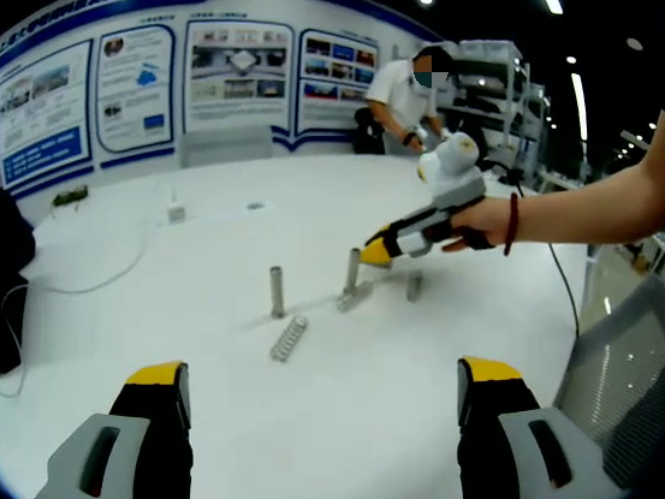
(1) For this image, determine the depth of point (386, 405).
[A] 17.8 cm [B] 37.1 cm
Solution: [A] 17.8 cm
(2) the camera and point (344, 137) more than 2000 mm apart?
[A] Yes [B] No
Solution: [A] Yes
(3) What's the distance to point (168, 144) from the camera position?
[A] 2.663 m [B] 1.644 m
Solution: [B] 1.644 m
